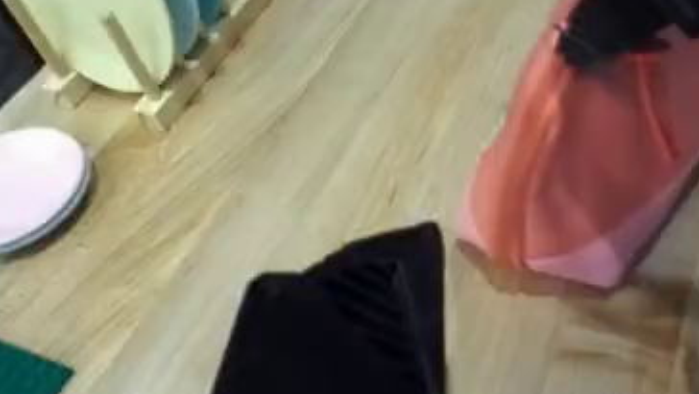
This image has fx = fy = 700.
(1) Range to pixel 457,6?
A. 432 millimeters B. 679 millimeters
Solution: A
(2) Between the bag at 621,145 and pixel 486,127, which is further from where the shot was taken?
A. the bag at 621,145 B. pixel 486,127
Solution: B
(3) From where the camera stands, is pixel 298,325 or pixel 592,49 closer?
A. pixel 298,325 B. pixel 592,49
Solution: A
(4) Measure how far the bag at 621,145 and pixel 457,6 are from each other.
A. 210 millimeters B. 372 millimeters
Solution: A
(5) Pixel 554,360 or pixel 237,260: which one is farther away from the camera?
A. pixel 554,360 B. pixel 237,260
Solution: B
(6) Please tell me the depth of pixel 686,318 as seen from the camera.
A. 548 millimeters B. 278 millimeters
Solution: B
